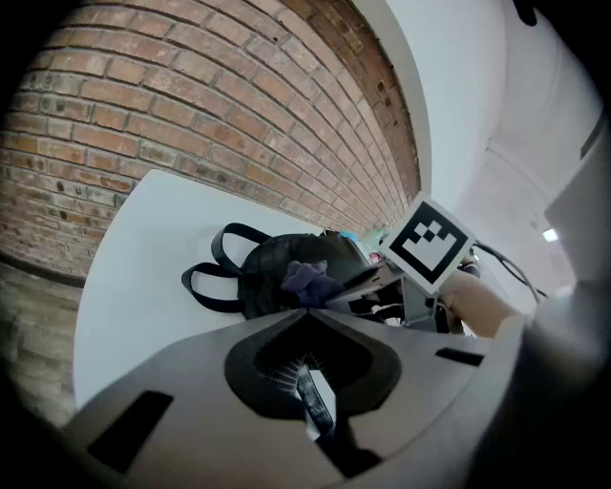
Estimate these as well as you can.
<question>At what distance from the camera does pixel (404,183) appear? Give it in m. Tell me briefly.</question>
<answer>Somewhere near 0.857 m.</answer>
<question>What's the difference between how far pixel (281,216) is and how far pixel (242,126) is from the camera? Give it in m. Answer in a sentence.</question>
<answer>That's about 0.254 m.</answer>
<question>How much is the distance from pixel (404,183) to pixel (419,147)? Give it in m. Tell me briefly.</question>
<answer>Close to 0.330 m.</answer>
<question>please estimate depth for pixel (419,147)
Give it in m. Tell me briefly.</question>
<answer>Somewhere near 0.555 m.</answer>
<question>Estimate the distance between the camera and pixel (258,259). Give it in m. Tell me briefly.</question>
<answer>Maybe 0.269 m.</answer>
